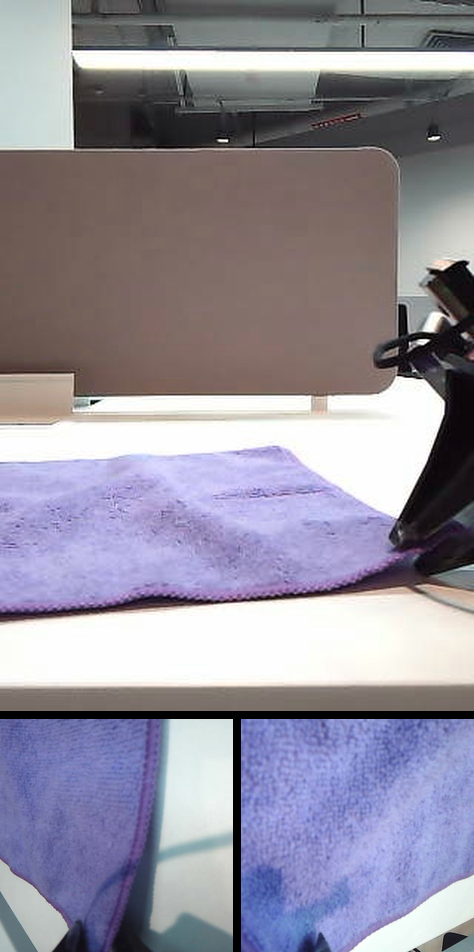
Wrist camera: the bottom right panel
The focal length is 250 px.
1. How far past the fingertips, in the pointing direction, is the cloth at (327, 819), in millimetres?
17
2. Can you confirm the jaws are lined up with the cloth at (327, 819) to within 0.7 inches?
no
